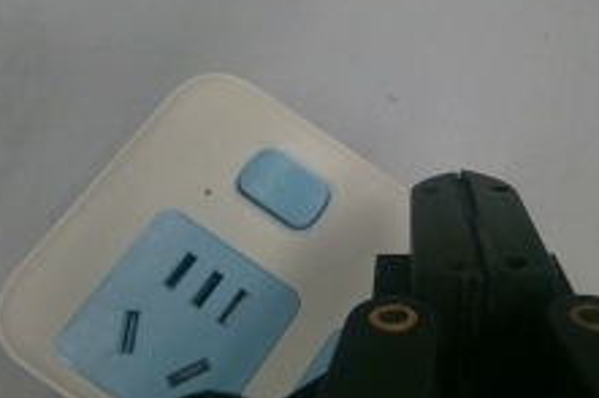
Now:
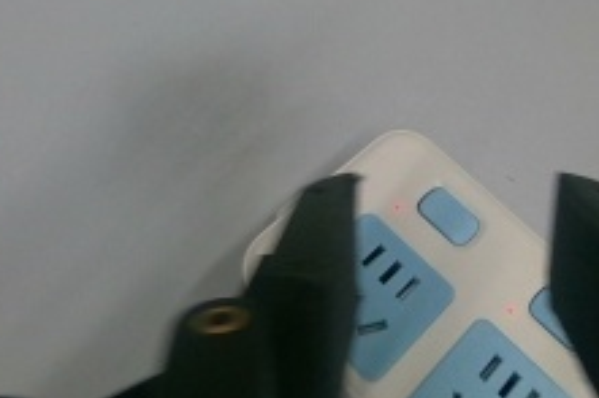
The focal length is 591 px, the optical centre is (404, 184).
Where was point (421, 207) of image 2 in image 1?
[243, 184]
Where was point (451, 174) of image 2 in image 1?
[285, 127]
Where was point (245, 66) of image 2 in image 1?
[6, 3]
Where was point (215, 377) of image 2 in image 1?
on the gripper
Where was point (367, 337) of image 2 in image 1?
[186, 384]
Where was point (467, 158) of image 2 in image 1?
[332, 79]
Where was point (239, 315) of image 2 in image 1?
on the gripper
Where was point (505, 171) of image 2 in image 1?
[384, 89]
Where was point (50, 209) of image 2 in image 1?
out of view
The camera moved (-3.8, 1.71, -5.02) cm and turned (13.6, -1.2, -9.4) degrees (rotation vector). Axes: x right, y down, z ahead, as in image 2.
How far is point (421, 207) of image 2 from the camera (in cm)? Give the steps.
In image 1: (243, 184)
Lens distortion: small
With the camera's turn undone = (243, 184) rotated by (-13.6, 1.2, 9.4) degrees = (243, 300)
Shift in x = 243 - 421 = -178 px
Pixels from centre = 243 - 404 = -161 px
Depth = (focal length * move right - pixels from centre * move ahead) / shift = (591 * (-3.8) - (-161) * (-5.02)) / (-178) = (-2245.8 - 808.22) / (-178) = -3054.02 / (-178) = 17.2 cm
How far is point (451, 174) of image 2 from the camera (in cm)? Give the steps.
In image 1: (285, 127)
Lens distortion: small
With the camera's turn undone = (285, 127) rotated by (-13.6, 1.2, 9.4) degrees = (297, 250)
Shift in x = 297 - 451 = -154 px
Pixels from centre = 297 - 404 = -107 px
Depth = (focal length * move right - pixels from centre * move ahead) / shift = (591 * (-3.8) - (-107) * (-5.02)) / (-154) = (-2245.8 - 537.14) / (-154) = -2782.94 / (-154) = 18.1 cm
